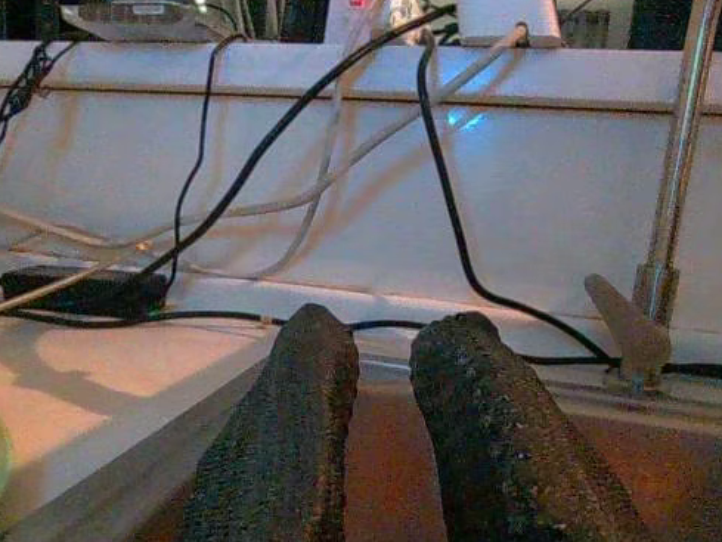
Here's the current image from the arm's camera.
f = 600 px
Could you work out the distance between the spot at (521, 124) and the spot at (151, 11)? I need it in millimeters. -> Somewhere around 301 millimeters.
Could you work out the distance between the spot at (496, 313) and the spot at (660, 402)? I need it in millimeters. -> Somewhere around 135 millimeters.
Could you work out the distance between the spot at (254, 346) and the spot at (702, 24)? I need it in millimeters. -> Somewhere around 371 millimeters.
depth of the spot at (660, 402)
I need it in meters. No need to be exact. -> That's 0.41 meters.
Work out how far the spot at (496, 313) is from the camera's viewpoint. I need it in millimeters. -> Depth: 487 millimeters.
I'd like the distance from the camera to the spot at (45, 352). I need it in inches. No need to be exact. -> Around 16 inches.
